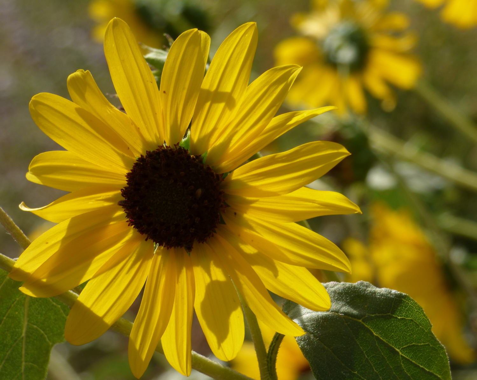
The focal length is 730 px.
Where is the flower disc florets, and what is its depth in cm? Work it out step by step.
Pixel: (173, 197)
Edges: (137, 161), (210, 236)
Span in pixels = √((210 - 137)² + (236 - 161)²) = 105 px
Physical span ≈ 3.0 cm
Distance = focal length · physical span / span in pixels = 730 · 3.0 / 105 = 20.9 cm
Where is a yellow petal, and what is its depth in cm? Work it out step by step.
Pixel: (294, 205)
Edges: (229, 205), (355, 204)
Span in pixels = √((355 - 229)² + (205 - 204)²) = 126 px
Physical span ≈ 3.2 cm
Distance = focal length · physical span / span in pixels = 730 · 3.2 / 126 = 18.5 cm
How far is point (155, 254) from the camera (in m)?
0.204
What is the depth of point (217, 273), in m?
0.197
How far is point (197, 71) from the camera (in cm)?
19.0
